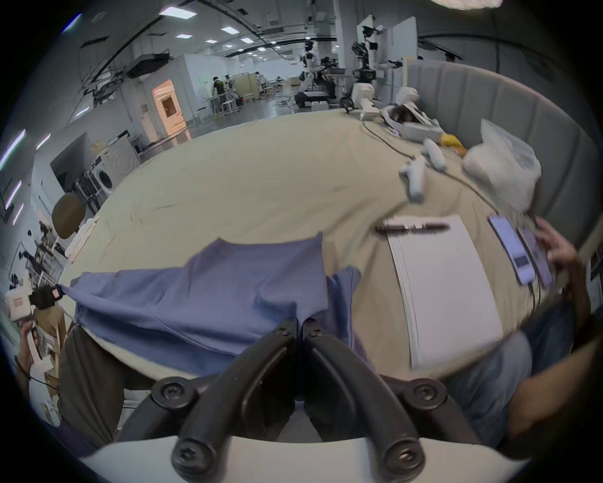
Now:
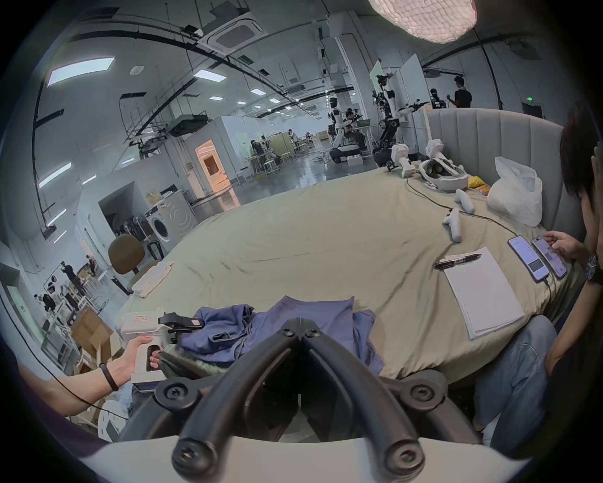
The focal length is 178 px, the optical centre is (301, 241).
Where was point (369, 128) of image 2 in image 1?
[343, 77]
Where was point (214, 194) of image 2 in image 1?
[168, 137]
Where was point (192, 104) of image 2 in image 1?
[156, 43]
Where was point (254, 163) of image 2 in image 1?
[214, 103]
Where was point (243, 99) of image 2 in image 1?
[213, 37]
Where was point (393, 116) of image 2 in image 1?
[370, 68]
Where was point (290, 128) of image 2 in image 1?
[259, 70]
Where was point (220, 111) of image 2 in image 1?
[185, 49]
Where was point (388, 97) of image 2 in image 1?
[369, 48]
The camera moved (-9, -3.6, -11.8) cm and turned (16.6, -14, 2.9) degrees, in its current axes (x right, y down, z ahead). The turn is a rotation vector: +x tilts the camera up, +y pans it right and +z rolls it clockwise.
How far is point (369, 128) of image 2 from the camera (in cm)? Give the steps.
Match in image 1: (343, 77)
Lens distortion: too large to triangulate
Estimated depth ≈ 327.9 cm
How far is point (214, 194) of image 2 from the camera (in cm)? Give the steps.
Match in image 1: (168, 137)
Lens distortion: too large to triangulate
Estimated depth ≈ 628.4 cm
